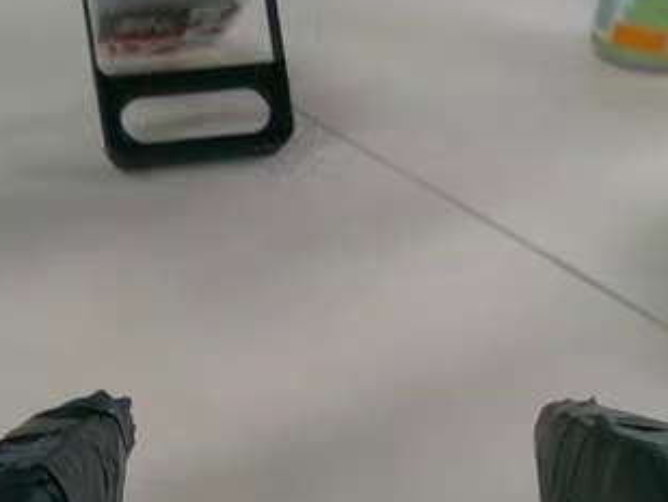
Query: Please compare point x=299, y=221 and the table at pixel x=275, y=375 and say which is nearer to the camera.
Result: table at pixel x=275, y=375
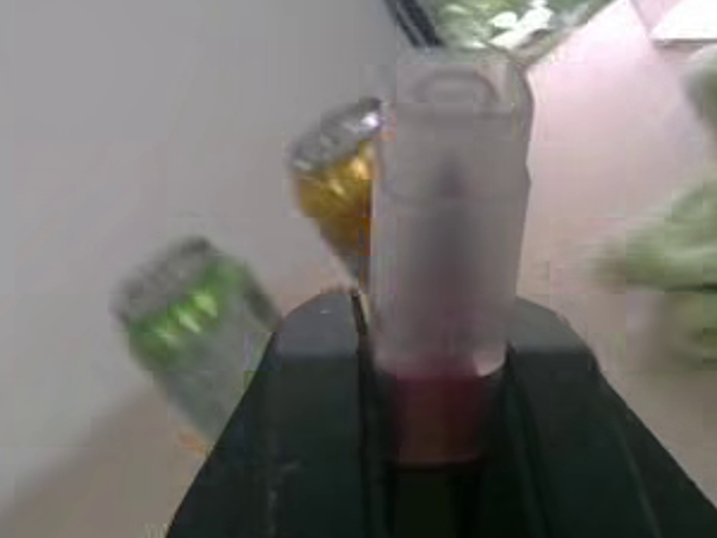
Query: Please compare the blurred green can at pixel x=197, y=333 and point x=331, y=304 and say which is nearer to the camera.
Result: point x=331, y=304
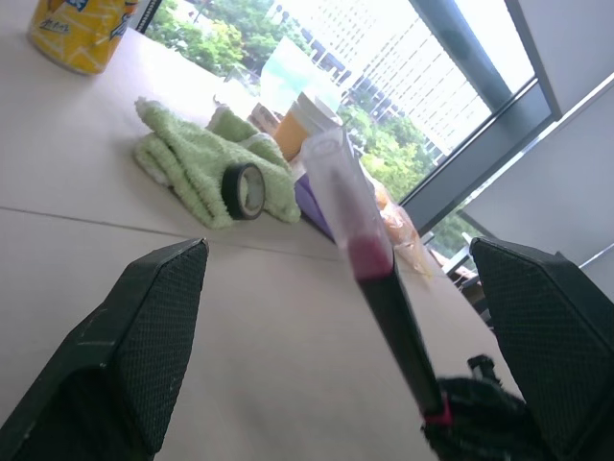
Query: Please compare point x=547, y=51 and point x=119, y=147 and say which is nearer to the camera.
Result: point x=119, y=147
